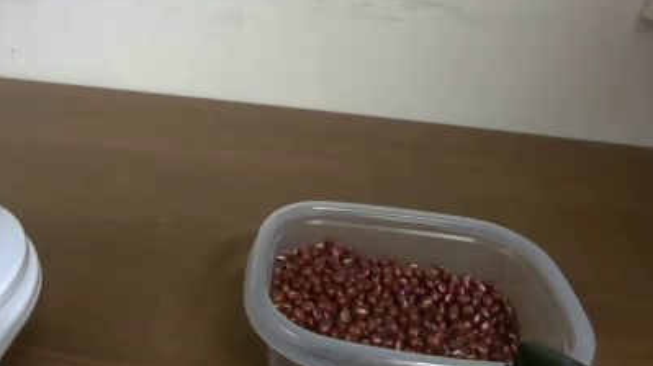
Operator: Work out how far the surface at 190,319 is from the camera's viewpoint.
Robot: 32.1 cm
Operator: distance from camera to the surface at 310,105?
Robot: 62.4 cm
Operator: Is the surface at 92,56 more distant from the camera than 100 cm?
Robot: nope
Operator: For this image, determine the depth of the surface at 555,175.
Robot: 56.5 cm
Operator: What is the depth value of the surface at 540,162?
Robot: 58.7 cm
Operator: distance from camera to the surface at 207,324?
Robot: 32.1 cm
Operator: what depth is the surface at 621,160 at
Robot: 61.7 cm
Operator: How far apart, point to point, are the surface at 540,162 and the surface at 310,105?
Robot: 25.4 cm
